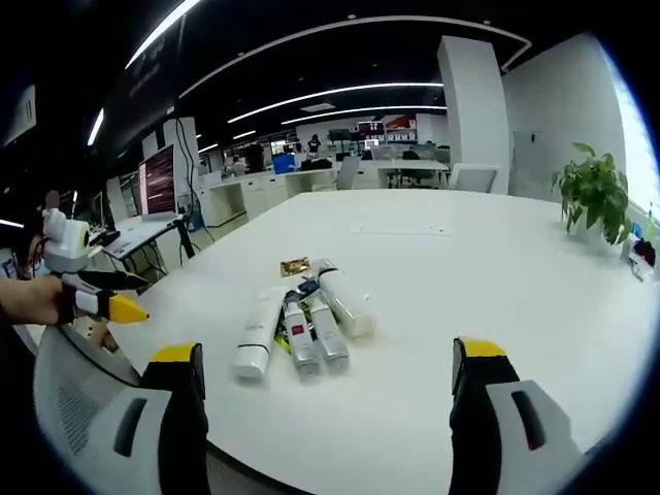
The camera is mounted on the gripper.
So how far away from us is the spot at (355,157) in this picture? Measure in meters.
Its depth is about 2.148 meters.
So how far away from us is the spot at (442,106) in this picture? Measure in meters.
Its depth is about 4.581 meters.
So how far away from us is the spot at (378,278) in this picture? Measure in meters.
Its depth is about 0.397 meters.
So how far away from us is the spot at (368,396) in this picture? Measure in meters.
Its depth is about 0.194 meters.
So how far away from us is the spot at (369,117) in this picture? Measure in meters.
Its depth is about 5.383 meters.
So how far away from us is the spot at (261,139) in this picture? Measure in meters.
Its depth is about 5.498 meters.
